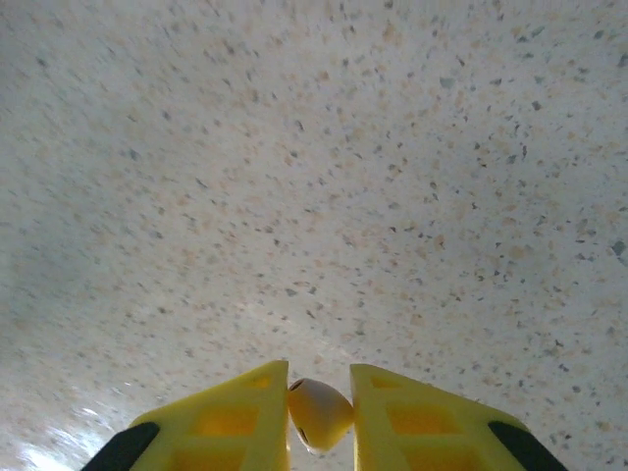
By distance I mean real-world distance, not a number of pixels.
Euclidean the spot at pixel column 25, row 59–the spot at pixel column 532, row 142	23.5 cm.
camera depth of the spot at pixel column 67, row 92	18.5 cm.
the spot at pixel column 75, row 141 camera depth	18.9 cm.
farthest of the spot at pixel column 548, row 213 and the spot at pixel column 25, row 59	The spot at pixel column 25, row 59.
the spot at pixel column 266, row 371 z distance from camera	8.3 cm.
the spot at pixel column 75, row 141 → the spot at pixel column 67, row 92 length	2.3 cm.
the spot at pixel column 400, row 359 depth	14.4 cm.
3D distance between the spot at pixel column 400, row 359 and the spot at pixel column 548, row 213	7.1 cm.
